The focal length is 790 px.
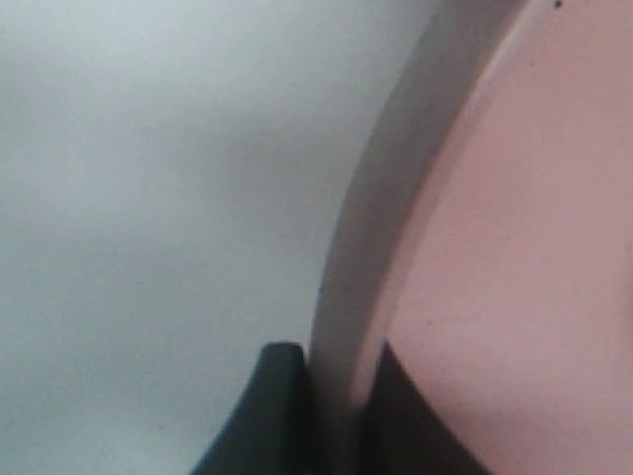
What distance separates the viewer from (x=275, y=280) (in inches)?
8.74

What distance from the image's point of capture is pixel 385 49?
0.207 metres

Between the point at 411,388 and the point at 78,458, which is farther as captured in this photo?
the point at 78,458

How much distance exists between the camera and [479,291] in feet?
0.394

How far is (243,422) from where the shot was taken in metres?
0.093

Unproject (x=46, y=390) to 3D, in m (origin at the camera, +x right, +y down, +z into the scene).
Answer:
(-0.069, 0.039, 0.204)

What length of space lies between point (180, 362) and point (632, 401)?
0.394 ft

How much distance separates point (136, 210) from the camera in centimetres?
19.3

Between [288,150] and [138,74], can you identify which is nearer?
[138,74]

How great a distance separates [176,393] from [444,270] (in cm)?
12.8

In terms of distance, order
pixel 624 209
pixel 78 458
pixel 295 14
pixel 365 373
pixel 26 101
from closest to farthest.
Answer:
pixel 365 373 < pixel 624 209 < pixel 26 101 < pixel 295 14 < pixel 78 458

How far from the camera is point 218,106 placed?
0.628 feet

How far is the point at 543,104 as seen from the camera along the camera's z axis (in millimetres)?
111

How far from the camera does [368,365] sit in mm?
90

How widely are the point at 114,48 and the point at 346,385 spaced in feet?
0.354

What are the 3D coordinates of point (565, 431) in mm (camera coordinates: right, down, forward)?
(43, 33, 138)

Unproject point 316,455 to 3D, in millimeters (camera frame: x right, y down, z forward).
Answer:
(0, 27, 99)

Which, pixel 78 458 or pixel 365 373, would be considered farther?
pixel 78 458

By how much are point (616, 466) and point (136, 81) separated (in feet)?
0.414

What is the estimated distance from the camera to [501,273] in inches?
4.77

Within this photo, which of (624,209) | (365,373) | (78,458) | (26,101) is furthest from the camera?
(78,458)

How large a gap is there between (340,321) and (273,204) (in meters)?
0.121
